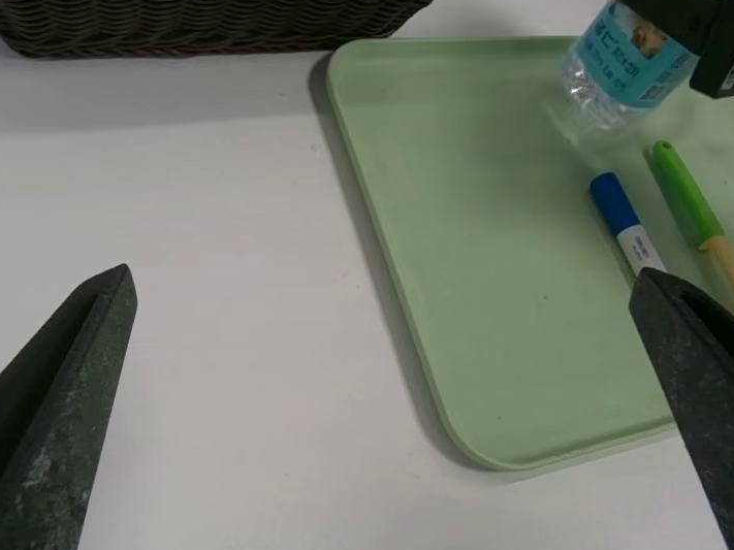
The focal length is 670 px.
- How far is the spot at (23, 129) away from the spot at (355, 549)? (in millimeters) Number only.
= 264
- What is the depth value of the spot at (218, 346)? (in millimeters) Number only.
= 310
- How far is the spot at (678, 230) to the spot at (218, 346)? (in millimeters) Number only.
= 297
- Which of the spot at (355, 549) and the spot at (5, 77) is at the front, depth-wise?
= spot at (355, 549)
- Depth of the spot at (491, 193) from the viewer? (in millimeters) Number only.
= 398
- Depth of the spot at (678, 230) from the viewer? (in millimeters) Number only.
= 430
